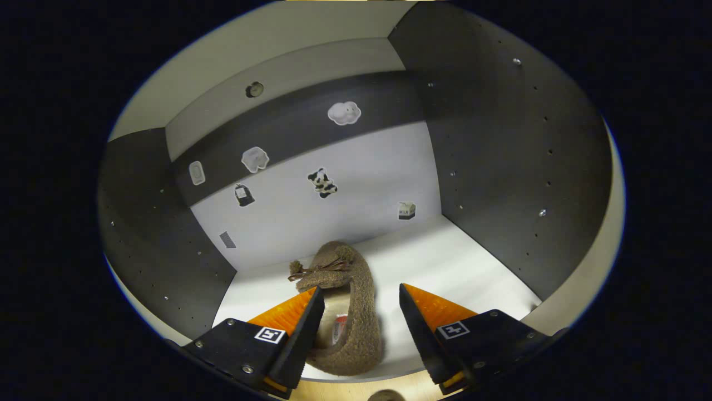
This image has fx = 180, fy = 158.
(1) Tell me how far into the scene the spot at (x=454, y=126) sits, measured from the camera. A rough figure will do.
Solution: I'd estimate 19 cm.
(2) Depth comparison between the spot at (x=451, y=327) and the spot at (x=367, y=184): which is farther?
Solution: The more distant is the spot at (x=367, y=184).
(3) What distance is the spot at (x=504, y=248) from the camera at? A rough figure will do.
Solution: The camera is 17 cm from the spot at (x=504, y=248).
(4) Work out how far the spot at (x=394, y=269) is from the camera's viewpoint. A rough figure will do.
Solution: I'd estimate 26 cm.
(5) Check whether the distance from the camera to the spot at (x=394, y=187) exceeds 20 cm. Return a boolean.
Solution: True
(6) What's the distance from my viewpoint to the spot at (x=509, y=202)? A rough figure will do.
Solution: Its depth is about 14 cm.
